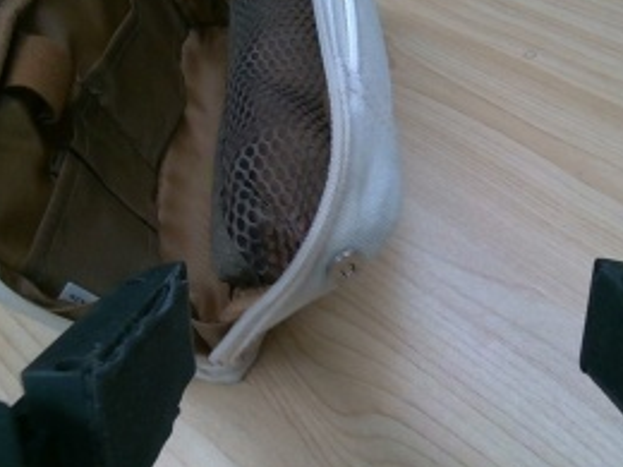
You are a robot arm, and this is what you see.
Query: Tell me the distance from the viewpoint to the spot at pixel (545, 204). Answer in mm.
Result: 205 mm
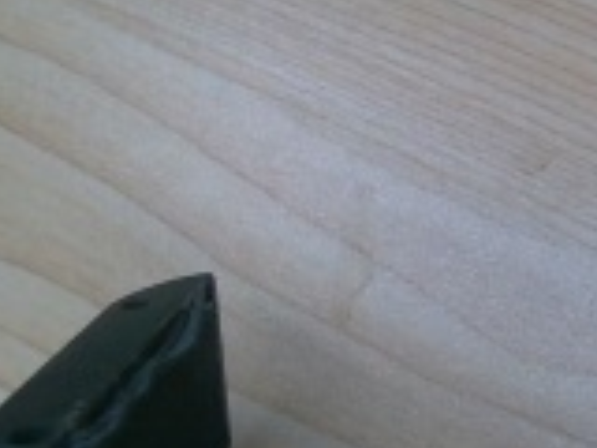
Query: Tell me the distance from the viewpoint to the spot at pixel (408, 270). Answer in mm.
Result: 116 mm
